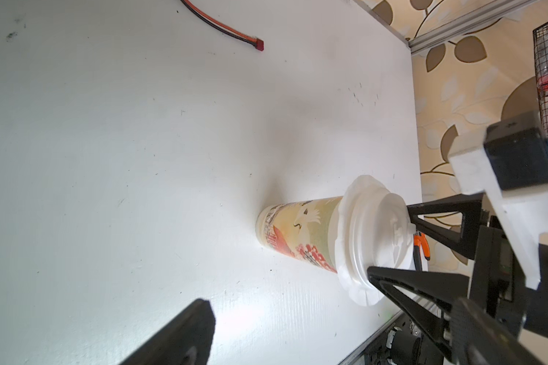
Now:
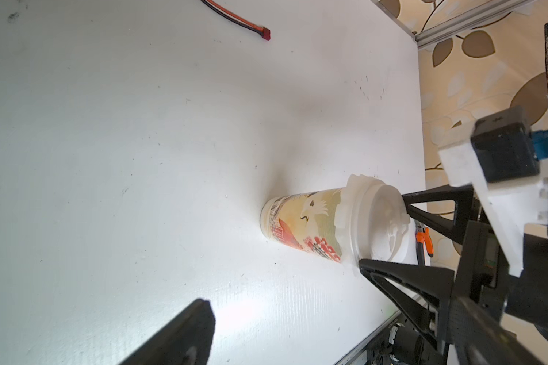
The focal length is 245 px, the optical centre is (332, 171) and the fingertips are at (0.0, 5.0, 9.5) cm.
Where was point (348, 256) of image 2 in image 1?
[343, 263]
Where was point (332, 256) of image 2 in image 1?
[322, 264]
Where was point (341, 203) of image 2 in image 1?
[337, 212]
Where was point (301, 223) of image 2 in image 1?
[294, 231]
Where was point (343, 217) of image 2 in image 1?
[340, 225]
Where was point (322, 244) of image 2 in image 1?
[313, 252]
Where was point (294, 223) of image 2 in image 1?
[287, 231]
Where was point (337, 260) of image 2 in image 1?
[328, 267]
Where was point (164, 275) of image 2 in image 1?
[159, 283]
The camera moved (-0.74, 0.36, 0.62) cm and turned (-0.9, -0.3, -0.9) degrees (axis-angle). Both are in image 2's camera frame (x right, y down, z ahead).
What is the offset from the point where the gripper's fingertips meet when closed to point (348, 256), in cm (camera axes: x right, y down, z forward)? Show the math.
Match in image 1: (343, 263)
Lens distortion: small
Without the rotation = (343, 263) rotated by (0.9, 0.3, 0.9) degrees = (343, 259)
Shift in x = 343 - 348 = -5 px, too small to triangulate
Estimated depth: about 22.6 cm
Right of the camera: about 1.4 cm
Down from the camera: about 7.3 cm
Offset = (right, down, depth) - fingertips = (1.4, 7.3, 22.6) - (0.0, 5.0, 9.5) = (1.4, 2.3, 13.1) cm
Between the fingers? no
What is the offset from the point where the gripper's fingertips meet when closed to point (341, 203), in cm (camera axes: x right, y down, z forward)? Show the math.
Match in image 1: (337, 212)
Lens distortion: small
Without the rotation = (337, 212) rotated by (0.9, 0.3, 0.9) degrees = (338, 208)
Shift in y = 208 - 203 = 5 px, too small to triangulate
Estimated depth: about 23.6 cm
Right of the camera: about 0.8 cm
Down from the camera: about 2.9 cm
Offset = (right, down, depth) - fingertips = (0.8, 2.9, 23.6) - (0.0, 5.0, 9.5) = (0.8, -2.1, 14.1) cm
Between the fingers? no
